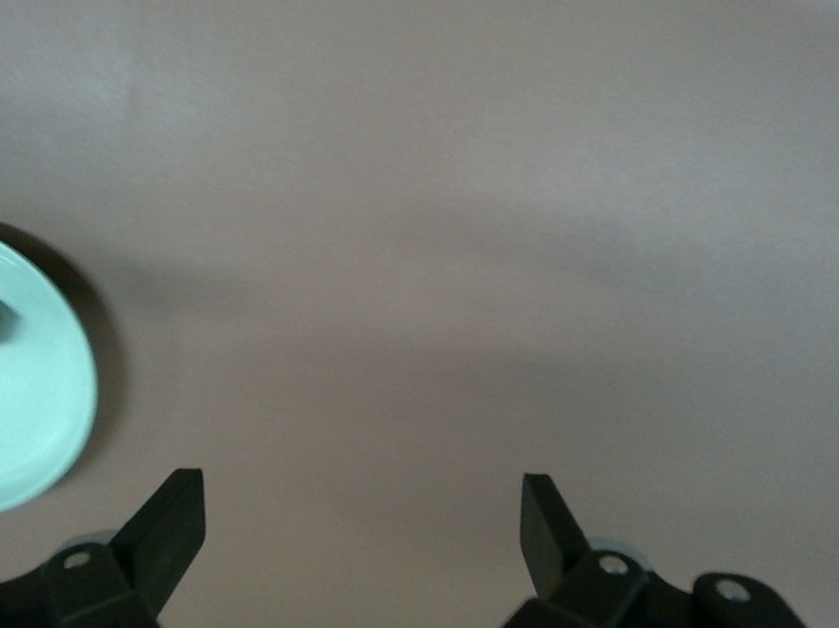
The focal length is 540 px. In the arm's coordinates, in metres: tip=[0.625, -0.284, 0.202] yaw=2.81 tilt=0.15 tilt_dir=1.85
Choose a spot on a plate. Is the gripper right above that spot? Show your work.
Plate: pixel (17, 421)
Where the gripper would land: (356, 330)
Gap right in the image ≈ -0.226 m
Gap up in the image ≈ -0.053 m
Image right, in the arm's axes = (cos(yaw), sin(yaw)) = (cos(2.81), sin(2.81)) = (-0.946, 0.326)
Image up, in the arm's axes = (-sin(yaw), cos(yaw)) = (-0.326, -0.946)
Move = gap right * image right + gap up * image up = -0.226 * (-0.946, 0.326) + (-0.053) * (-0.326, -0.946) = (0.231, -0.024) m
Goal = tip + move = (0.625, -0.284) + (0.231, -0.024) = (0.856, -0.308) m
Distance to move = sqrt(0.231^2 + (-0.024)^2) = 0.232 m
Lined up (within 0.02 m)? 0.232 >= 0.02, so no
